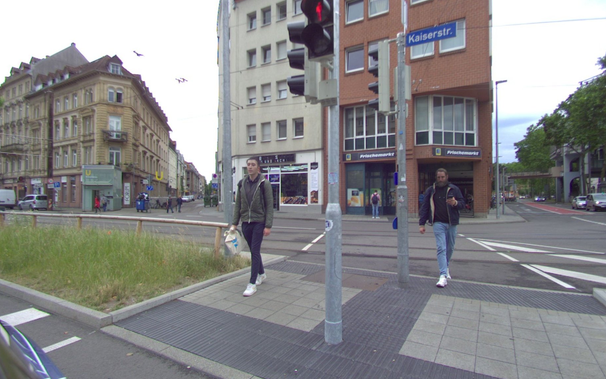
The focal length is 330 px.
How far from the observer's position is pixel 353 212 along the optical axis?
22419 mm

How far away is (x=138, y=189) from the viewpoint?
43.4 metres

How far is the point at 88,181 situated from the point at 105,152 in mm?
6705

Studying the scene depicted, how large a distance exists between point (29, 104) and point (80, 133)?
15380 mm

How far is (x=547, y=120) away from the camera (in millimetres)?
52563

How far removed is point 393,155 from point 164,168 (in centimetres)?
5709

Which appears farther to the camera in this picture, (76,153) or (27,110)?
(27,110)

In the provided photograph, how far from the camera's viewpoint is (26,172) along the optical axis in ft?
154

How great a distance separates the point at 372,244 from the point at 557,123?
187 feet

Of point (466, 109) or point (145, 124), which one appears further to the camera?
point (145, 124)

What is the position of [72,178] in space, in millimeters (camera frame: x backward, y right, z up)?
(-40043, -28562, 1339)

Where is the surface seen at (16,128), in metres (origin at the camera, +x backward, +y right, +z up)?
(-49.00, -43.70, 8.97)

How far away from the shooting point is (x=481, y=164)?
2139 cm

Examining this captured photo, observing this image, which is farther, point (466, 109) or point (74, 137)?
point (74, 137)

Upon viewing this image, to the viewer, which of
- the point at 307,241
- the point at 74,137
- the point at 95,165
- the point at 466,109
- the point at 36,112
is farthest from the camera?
the point at 36,112

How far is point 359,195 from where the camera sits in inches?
876

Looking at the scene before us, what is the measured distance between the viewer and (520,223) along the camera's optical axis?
18830mm

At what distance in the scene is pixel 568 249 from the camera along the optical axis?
343 inches

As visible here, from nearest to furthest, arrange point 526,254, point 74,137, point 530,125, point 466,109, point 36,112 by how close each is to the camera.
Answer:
point 526,254
point 466,109
point 74,137
point 36,112
point 530,125

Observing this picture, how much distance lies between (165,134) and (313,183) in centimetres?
5497

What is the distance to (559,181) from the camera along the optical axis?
69399 mm

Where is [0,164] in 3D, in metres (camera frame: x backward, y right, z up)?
(-52.73, -49.75, 3.97)

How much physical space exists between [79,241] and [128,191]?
3659 cm
